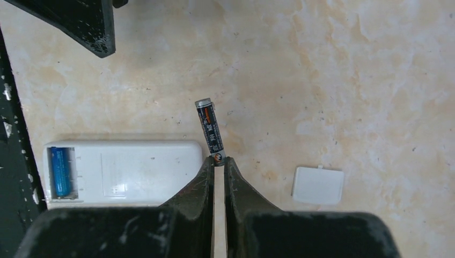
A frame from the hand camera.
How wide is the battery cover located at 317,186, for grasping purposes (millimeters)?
approximately 51 millimeters
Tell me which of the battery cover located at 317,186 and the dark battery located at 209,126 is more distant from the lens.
the battery cover
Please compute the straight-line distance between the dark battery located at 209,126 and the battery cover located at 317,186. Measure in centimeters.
approximately 14.4 centimeters
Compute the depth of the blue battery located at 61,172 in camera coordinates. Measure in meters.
approximately 0.195 meters
